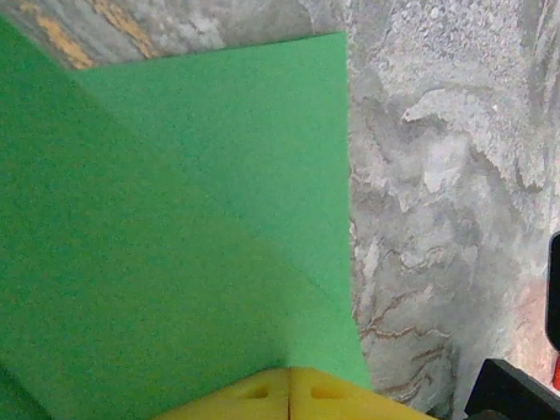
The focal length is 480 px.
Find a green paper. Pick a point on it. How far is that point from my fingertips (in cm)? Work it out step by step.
Where the fingertips would meet: at (286, 395), depth ≈ 9.3 cm
Green paper: at (127, 290), depth ≈ 6.1 cm
Forward = object depth − fingertip depth = 6.1 − 9.3 = -3.2 cm
Right of the fingertips ≈ -2.1 cm
Down from the fingertips ≈ -2.5 cm
Total distance = √(forward² + right² + down²) = √((-3.2)² + (-2.1)² + (-2.5)²) = 4.6 cm
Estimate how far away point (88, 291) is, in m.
0.058
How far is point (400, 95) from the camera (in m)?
0.105
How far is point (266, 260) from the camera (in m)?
0.079
